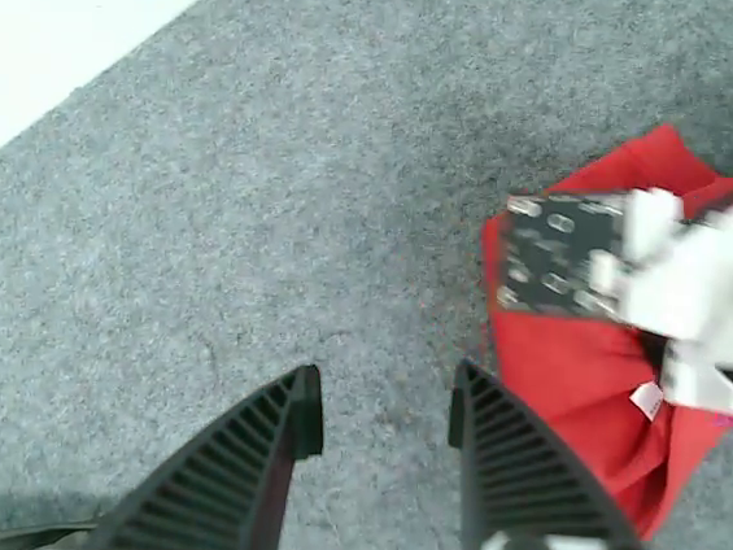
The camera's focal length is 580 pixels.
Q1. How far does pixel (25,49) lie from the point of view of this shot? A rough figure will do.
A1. ~37 centimetres

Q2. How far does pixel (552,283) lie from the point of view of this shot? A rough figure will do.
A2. ~18 centimetres

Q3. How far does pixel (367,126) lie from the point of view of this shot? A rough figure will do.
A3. ~37 centimetres

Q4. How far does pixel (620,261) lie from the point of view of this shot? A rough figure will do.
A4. ~17 centimetres

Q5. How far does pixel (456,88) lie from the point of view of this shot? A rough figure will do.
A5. ~36 centimetres

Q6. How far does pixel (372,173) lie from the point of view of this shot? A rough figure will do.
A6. ~36 centimetres

